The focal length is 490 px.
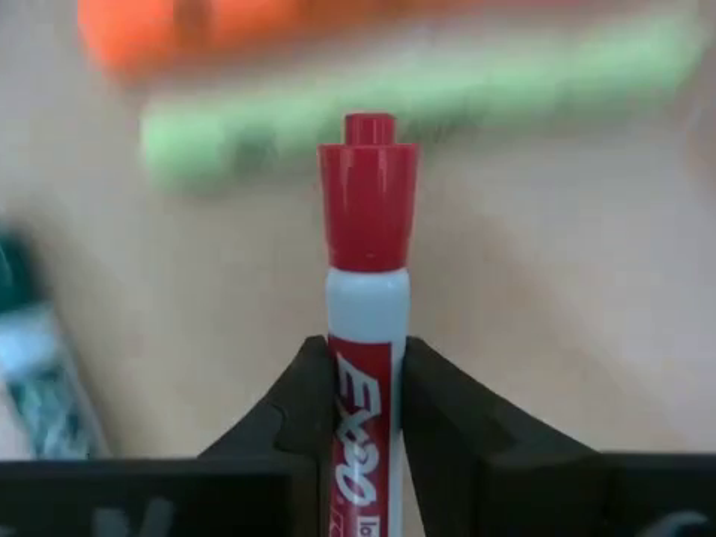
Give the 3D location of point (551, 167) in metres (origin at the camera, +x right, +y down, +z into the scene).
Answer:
(0.047, -0.025, 0.123)

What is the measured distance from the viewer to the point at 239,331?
0.429 feet

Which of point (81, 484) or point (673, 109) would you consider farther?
point (673, 109)

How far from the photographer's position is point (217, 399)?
13.4 cm

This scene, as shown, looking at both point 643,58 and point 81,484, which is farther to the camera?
point 643,58

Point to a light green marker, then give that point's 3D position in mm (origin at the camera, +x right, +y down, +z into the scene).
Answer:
[436,96], at (18, -40, 114)

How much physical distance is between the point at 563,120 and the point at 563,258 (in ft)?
0.112

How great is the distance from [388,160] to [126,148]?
3.12 inches

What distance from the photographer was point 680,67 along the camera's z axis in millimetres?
110

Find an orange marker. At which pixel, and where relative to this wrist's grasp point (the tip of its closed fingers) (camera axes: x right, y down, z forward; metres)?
(288, 32), offset (-0.017, -0.073, 0.000)

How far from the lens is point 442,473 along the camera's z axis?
7.3 cm

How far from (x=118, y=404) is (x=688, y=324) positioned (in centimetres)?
15.6

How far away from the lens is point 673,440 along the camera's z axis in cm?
13.5

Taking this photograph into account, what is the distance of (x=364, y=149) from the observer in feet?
0.262

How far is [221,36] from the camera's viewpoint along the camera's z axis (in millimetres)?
104

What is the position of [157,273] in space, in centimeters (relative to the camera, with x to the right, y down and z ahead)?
(-5.5, 0.1, 12.8)

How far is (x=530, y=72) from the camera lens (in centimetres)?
11.1

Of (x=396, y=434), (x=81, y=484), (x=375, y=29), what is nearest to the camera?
(x=81, y=484)

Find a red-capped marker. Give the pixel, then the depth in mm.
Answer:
[369,284], 86 mm

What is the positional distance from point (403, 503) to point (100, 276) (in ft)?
0.349
